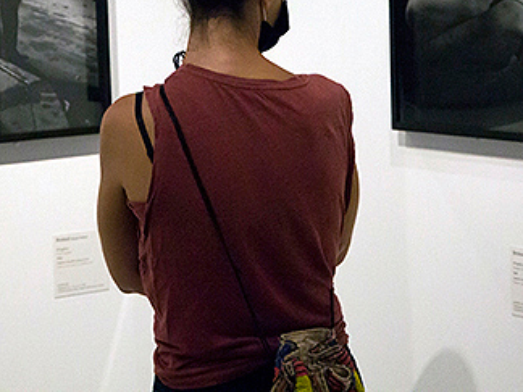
Find the distance between the photograph of man in alley at (12, 10) and the camera. Round it.
11 feet
Find the distance between the crossbody bag strap at (213, 215) and the camera. Round it.
8 feet
Find the distance between pixel (436, 12) and the camera. Round it.
11 feet
Find the distance between pixel (493, 95) and the camera. Round it.
10 feet
Find the distance between pixel (39, 94) and the camera. Round it.
11 feet
Find the distance between pixel (152, 231) and the camera. Round it.
8 feet
How far off is the crossbody bag strap at (213, 215) from the photograph of man in alley at (12, 10)? Round it.
4 feet
